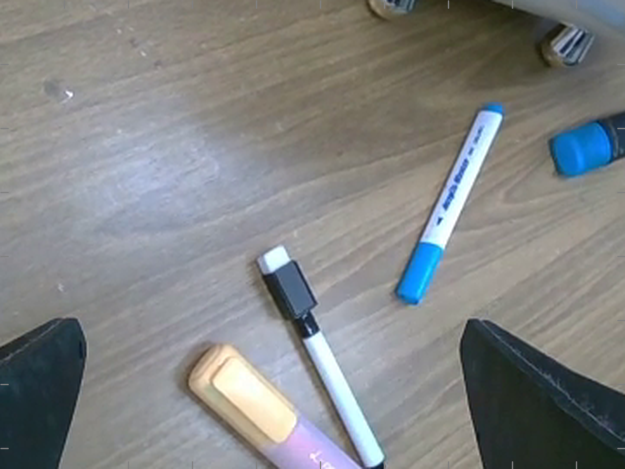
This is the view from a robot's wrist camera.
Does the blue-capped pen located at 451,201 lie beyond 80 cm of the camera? no
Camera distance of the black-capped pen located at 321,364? 29.5 cm
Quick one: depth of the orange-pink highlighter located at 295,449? 27.4 cm
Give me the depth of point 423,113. 35.3 cm
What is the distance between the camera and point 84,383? 25.1 cm
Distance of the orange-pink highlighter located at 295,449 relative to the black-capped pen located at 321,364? 3.9 cm
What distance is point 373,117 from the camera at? 33.6 cm
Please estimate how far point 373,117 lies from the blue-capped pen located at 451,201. 5.8 cm
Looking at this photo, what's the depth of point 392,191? 33.7 cm
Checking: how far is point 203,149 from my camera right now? 28.8 cm
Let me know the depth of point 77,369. 14.5 cm
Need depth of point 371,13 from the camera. 34.6 cm
